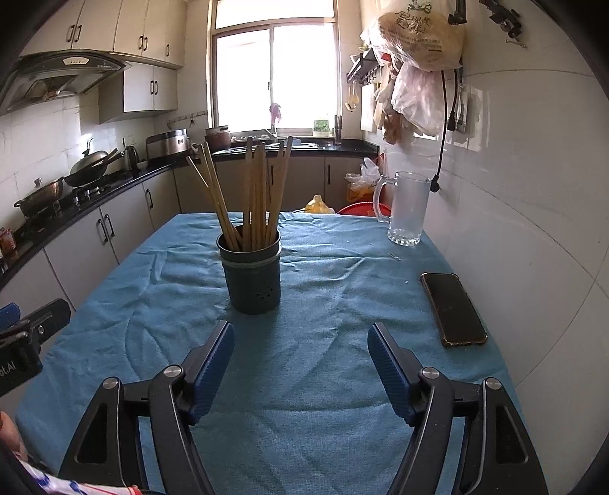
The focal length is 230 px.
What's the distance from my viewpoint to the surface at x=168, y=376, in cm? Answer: about 6.7cm
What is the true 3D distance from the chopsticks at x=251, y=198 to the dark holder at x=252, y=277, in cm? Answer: about 10.8cm
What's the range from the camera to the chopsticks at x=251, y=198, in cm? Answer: about 30.3cm
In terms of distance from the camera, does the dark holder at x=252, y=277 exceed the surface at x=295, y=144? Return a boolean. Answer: false
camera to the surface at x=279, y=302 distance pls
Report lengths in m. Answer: about 0.335m
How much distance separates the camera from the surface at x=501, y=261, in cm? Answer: about 35.4cm
